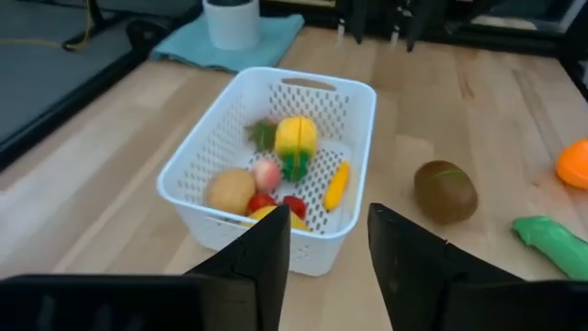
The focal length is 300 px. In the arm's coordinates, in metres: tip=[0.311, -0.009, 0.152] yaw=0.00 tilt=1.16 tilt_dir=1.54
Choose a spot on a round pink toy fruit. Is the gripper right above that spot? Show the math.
Round pink toy fruit: pixel (266, 170)
Going straight down, the gripper lands: below the image
Error right in the image ~ -0.034 m
Error up in the image ~ 0.146 m
Image right, in the arm's axes = (cos(yaw), sin(yaw)) = (cos(0.00), sin(0.00)) = (1.000, 0.000)
Image up, in the arm's axes = (-sin(yaw), cos(yaw)) = (0.000, 1.000)
Move = error right * image right + error up * image up = -0.034 * (1.000, 0.000) + 0.146 * (0.000, 1.000) = (-0.034, 0.146) m
Target = tip + move = (0.311, -0.009) + (-0.034, 0.146) = (0.277, 0.137) m
Distance to move = sqrt((-0.034)**2 + 0.146**2) = 0.150 m
Lined up (within 0.02 m)? 0.150 >= 0.02, so no
